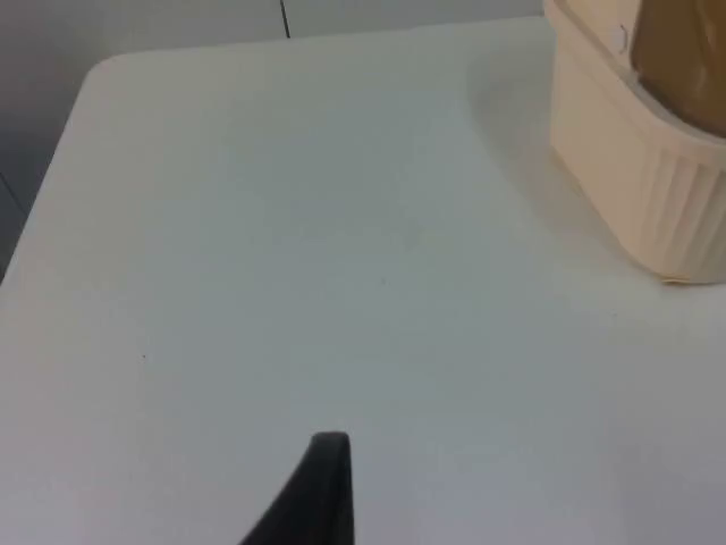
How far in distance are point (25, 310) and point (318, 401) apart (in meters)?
0.23

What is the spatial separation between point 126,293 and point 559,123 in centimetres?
35.7

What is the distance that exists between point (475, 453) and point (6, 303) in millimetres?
346

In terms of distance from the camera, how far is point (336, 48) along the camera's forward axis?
718mm

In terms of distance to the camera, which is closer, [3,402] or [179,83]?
[3,402]

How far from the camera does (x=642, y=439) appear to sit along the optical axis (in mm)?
387

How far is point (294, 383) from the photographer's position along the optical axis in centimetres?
43.3

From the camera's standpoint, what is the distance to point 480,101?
2.089 feet

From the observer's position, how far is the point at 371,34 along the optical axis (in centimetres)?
73.3

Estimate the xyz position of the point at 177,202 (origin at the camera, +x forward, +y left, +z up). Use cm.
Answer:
(56.6, 15.4, 6.7)

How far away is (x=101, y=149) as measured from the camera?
0.62 meters

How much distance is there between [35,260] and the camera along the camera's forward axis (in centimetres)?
53.0

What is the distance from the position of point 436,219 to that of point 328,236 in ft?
0.27

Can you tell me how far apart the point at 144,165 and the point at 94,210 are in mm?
64

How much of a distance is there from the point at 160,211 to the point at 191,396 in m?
0.19

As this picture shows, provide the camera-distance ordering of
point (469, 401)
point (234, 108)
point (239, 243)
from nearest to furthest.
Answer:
point (469, 401)
point (239, 243)
point (234, 108)

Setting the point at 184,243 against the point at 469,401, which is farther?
the point at 184,243

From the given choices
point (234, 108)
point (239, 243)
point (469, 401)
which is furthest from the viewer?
point (234, 108)

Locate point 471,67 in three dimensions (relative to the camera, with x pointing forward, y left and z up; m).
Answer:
(0.676, -0.100, 0.210)

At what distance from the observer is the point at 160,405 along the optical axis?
42.9 cm

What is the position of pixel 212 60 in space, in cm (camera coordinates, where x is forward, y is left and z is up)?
(72.0, 15.9, 23.0)

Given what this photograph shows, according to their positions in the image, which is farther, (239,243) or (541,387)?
(239,243)

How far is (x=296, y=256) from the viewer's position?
1.685 ft
